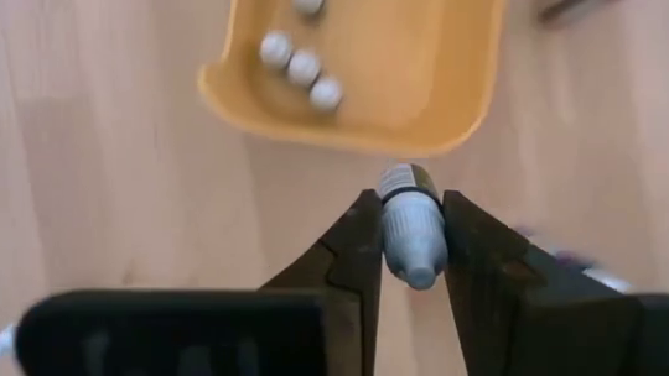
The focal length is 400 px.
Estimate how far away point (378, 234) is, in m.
0.085
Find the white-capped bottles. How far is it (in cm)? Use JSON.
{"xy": [302, 64], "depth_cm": 23.4}
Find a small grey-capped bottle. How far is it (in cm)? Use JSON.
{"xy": [409, 228], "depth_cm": 9.2}
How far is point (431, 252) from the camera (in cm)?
8.8
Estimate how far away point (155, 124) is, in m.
0.266
